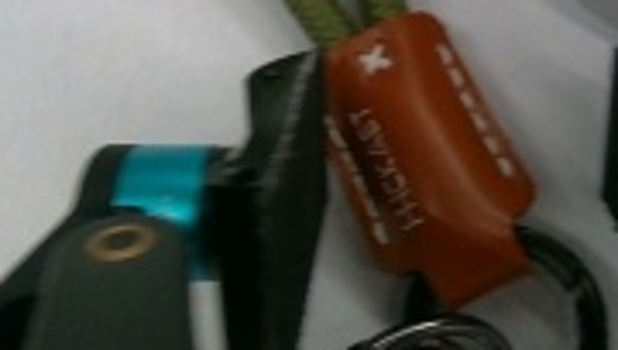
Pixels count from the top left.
<question>Quick one: depth of the spot at (266,238)?</question>
<answer>Roughly 7.0 centimeters.</answer>
<question>Work out how far the spot at (334,49) is from the camera's viewpoint.</question>
<answer>Roughly 11.0 centimeters.</answer>
<question>Tell me how far into the scene the spot at (595,111) sits, measured from the camera.</question>
<answer>Roughly 10.9 centimeters.</answer>
<question>how far is it the spot at (578,80) to the spot at (595,111)</question>
<answer>Roughly 0.5 centimeters.</answer>
<question>How far away does the spot at (22,197) sit from the point where this was shot?</question>
<answer>Roughly 13.1 centimeters.</answer>
<question>Depth reading at the spot at (458,228)?</question>
<answer>Roughly 10.1 centimeters.</answer>
<question>Distance from the spot at (22,197) to the spot at (334,49)?</question>
<answer>Roughly 5.9 centimeters.</answer>
